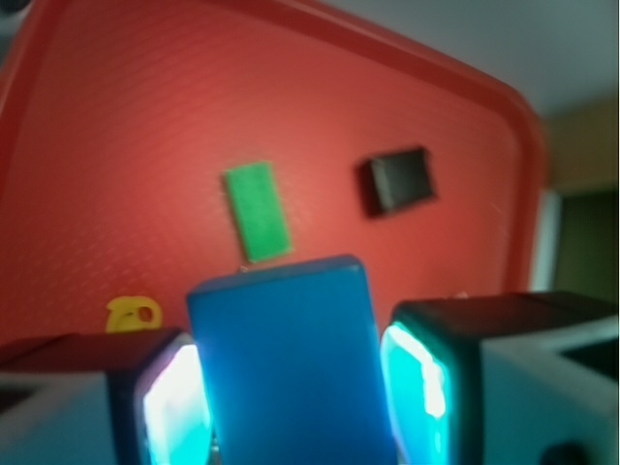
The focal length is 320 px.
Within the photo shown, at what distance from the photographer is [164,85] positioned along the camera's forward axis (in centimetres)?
20.5

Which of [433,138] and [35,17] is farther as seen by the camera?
[433,138]

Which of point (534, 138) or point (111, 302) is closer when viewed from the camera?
point (111, 302)

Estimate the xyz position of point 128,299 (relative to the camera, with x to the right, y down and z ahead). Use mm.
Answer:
(-103, 39, 194)

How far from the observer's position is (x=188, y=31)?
0.683 feet

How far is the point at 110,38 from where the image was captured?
0.647ft

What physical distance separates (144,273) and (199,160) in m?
0.082

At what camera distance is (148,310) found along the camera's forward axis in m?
0.200

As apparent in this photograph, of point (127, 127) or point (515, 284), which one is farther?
point (515, 284)

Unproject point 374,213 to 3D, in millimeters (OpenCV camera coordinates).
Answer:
(58, -17, 234)

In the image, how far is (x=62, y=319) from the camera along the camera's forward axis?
190 millimetres

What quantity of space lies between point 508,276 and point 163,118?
0.985 feet

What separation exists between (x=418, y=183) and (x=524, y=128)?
0.139 meters

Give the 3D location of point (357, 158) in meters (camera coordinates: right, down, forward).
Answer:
(0.047, -0.059, 0.238)

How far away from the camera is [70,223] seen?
0.192m

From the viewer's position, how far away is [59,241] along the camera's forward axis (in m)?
0.191

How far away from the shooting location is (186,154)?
8.23 inches

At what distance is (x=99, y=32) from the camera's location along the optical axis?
19.5cm

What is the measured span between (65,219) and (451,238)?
280 mm

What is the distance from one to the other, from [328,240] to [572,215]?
248mm
